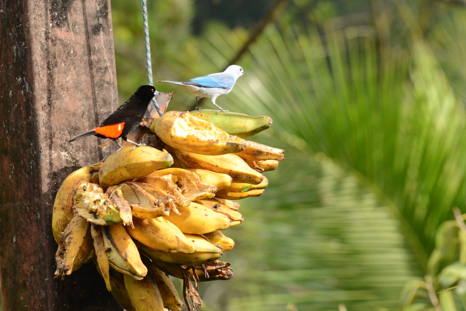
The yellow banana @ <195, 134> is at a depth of 1.06 m.
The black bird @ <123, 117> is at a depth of 1.09 m.
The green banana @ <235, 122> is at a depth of 1.11 m.
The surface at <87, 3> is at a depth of 1.20 m.
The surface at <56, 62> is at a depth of 1.15 m.
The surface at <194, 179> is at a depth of 1.07 m.
